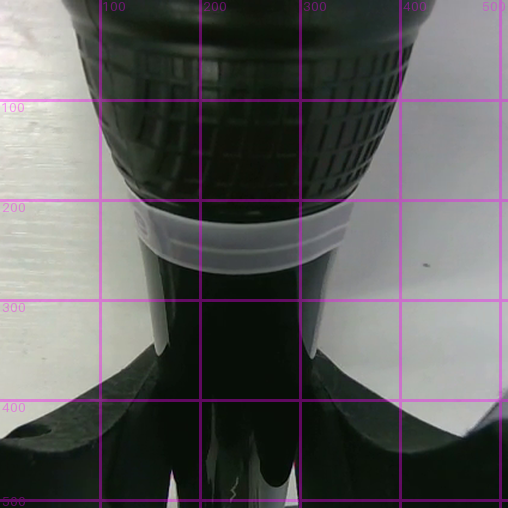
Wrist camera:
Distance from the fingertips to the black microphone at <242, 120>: 0.10 m.
